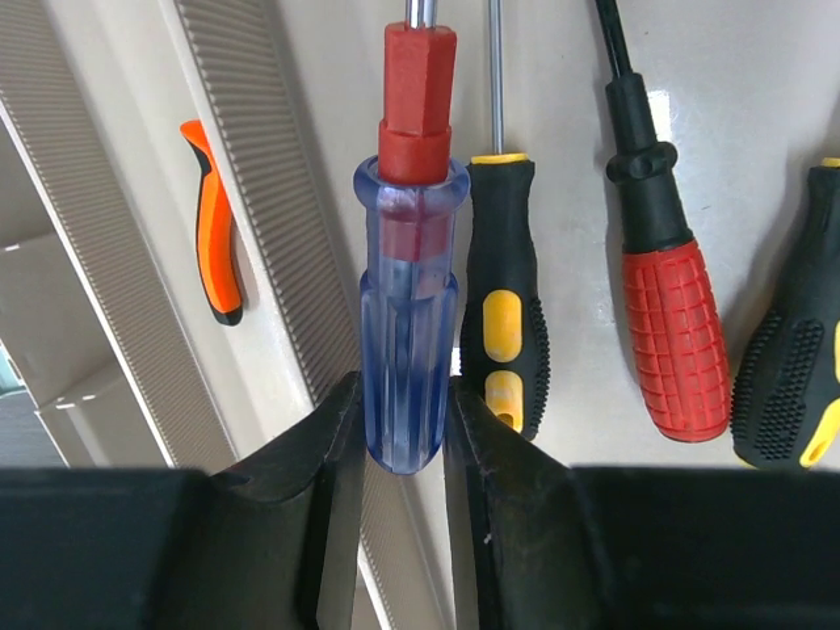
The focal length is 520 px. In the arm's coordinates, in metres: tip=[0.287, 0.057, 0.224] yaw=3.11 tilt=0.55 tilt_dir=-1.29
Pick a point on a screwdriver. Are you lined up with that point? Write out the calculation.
Screwdriver: pixel (672, 314)
Spot straight below the gripper: (405, 382)
Gap right in the picture: about 0.070 m
Gap up in the picture: about 0.023 m
Picture right, in the arm's axes = (cos(yaw), sin(yaw)) = (cos(3.11), sin(3.11)) = (-1.000, 0.032)
Picture up, in the arm's axes = (-sin(yaw), cos(yaw)) = (-0.032, -1.000)
Move = gap right * picture right + gap up * picture up = 0.070 * (-1.000, 0.032) + 0.023 * (-0.032, -1.000) = (-0.071, -0.021) m
New position = tip + move = (0.287, 0.057) + (-0.071, -0.021) = (0.216, 0.036) m
Distance to move = sqrt((-0.071)^2 + (-0.021)^2) = 0.074 m
Lined up (within 0.02 m)? 0.074 >= 0.02, so no
